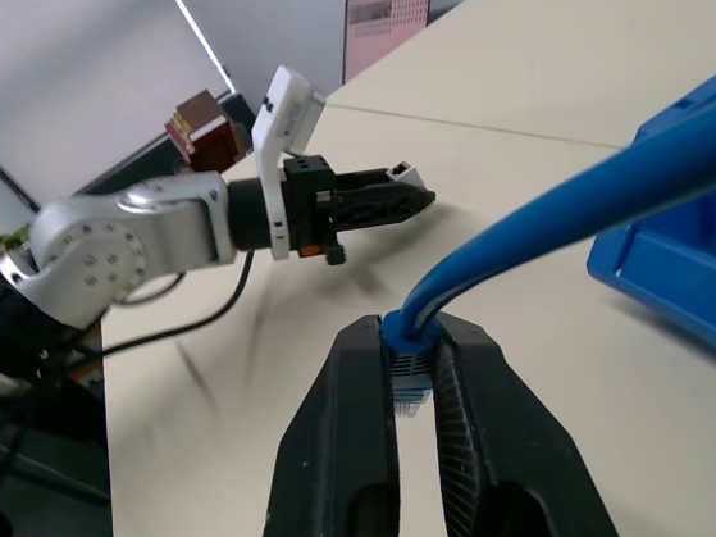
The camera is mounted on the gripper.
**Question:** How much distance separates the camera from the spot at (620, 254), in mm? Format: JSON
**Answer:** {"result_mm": 197}

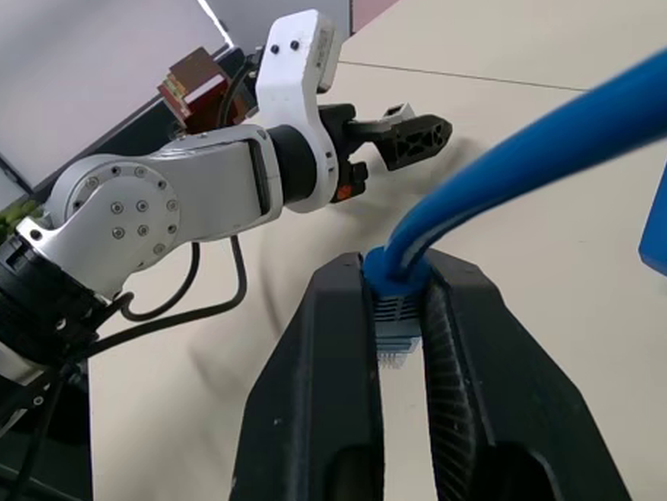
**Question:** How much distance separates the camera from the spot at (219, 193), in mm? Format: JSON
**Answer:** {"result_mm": 295}

